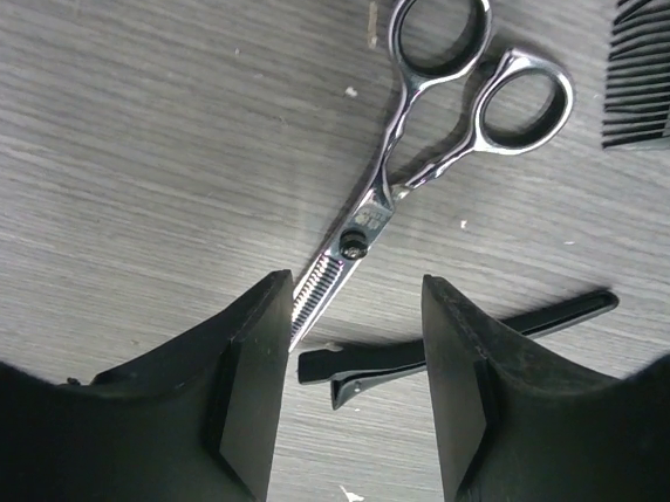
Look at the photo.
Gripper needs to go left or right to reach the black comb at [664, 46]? right
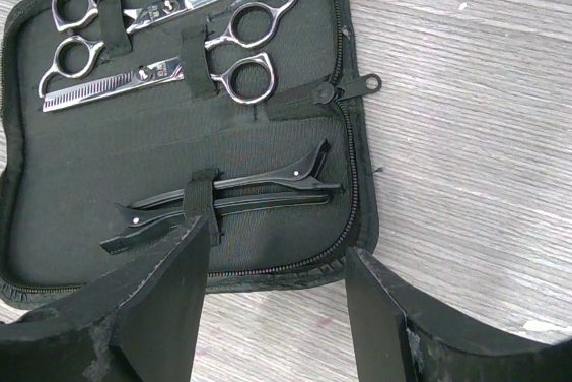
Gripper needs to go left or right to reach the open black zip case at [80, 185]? left
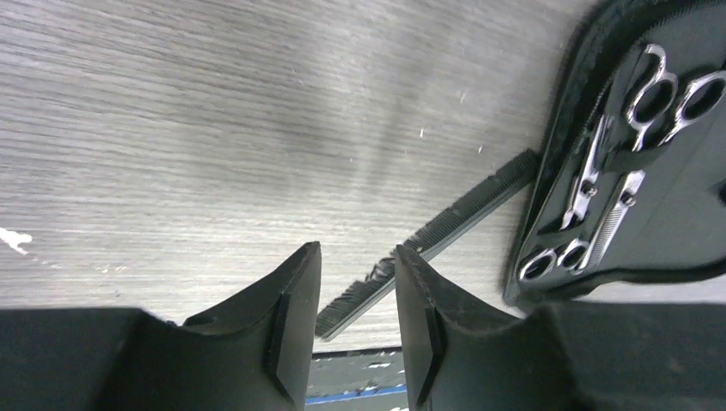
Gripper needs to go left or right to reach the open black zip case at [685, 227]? right
